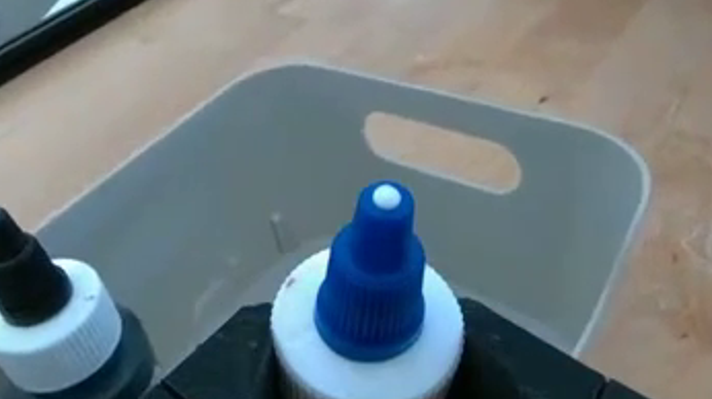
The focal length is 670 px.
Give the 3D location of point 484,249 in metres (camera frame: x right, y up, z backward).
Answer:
(0.043, -0.017, -0.234)

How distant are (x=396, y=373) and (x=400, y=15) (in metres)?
0.381

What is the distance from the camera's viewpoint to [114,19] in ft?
1.658

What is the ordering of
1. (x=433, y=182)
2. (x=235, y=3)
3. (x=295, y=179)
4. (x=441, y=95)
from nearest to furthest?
(x=441, y=95) < (x=433, y=182) < (x=295, y=179) < (x=235, y=3)

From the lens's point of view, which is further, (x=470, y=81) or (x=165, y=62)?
(x=165, y=62)

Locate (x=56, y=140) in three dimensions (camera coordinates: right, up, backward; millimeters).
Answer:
(-178, 35, -380)

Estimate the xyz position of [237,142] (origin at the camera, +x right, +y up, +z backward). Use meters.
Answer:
(-0.044, 0.021, -0.243)

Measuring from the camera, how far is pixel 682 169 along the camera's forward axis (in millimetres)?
294

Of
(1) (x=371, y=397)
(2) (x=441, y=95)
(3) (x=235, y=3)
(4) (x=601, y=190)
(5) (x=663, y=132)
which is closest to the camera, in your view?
(1) (x=371, y=397)

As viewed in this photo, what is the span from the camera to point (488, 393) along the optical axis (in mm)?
86

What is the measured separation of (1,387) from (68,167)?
237 mm

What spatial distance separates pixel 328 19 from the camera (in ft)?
1.476

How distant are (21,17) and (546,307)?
312.6 centimetres

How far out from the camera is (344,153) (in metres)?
0.245

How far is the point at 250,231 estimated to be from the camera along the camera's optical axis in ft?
0.866

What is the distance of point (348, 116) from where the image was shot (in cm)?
23.4

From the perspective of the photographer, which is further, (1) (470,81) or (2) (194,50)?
(2) (194,50)

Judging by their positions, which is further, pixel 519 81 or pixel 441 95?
pixel 519 81

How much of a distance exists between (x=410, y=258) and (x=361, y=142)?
0.509 feet

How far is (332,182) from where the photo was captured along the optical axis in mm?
256

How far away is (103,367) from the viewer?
0.140 metres

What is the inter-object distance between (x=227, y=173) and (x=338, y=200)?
0.147ft

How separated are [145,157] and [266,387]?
0.485ft
